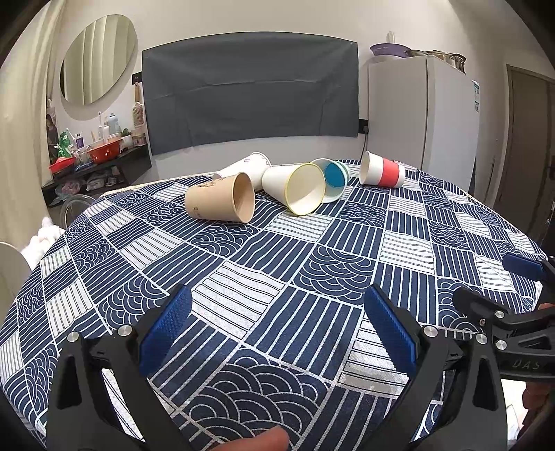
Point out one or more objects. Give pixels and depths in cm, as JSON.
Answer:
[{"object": "red-banded cup", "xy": [381, 170], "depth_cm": 38.3}, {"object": "white fridge", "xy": [423, 114], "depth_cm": 66.3}, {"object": "yellow-rimmed cup", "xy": [298, 189], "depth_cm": 31.4}, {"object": "green-banded cup", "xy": [333, 180], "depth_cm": 33.7}, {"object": "navy-and-white patterned cloth", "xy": [277, 260], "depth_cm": 22.8}, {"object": "brown cup", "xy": [222, 199], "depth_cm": 25.8}]

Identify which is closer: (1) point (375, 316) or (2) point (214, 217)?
(1) point (375, 316)

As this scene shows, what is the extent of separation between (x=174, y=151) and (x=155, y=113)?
0.789 ft

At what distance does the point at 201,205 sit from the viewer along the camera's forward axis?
27.5cm

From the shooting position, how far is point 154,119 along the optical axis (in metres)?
0.868

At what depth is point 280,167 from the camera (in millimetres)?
338

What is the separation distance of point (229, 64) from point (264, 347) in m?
1.134

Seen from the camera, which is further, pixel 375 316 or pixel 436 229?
pixel 436 229

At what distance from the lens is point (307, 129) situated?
105.6 centimetres

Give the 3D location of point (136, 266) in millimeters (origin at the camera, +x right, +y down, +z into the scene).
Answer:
(-169, 49, 215)

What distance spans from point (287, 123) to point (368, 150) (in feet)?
1.728

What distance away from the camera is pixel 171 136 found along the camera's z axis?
3.072ft

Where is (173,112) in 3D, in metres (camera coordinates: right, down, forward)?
(-0.519, -0.575, 0.875)

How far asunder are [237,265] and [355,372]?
0.156m

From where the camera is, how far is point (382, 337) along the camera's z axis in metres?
0.085

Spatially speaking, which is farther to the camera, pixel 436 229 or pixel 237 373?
pixel 436 229

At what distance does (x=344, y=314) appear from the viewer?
6.39 inches

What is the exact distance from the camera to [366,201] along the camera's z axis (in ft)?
1.168
